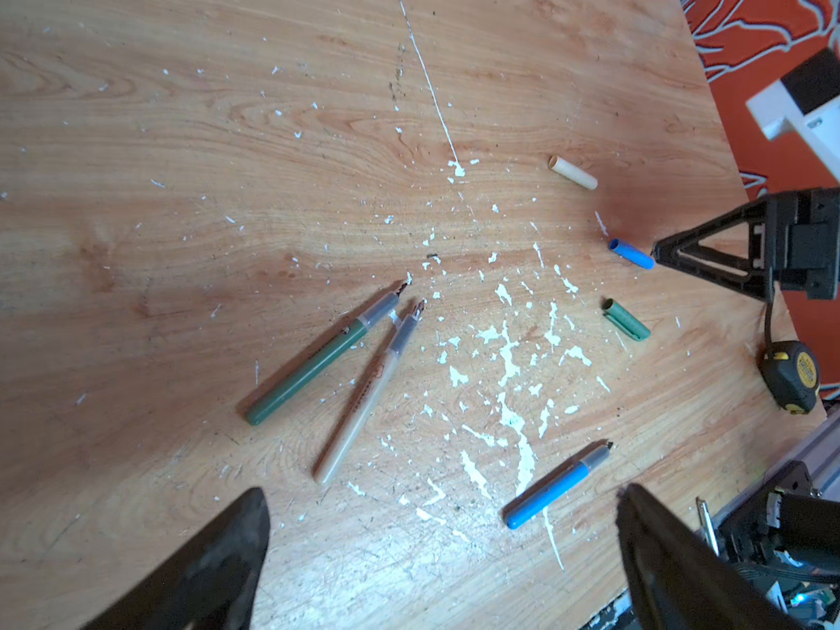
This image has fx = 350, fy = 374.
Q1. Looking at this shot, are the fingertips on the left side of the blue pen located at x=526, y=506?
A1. yes

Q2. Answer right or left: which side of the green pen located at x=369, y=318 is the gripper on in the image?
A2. right

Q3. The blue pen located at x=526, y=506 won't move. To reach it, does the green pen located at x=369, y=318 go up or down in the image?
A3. down

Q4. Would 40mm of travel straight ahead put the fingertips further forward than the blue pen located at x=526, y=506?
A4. no

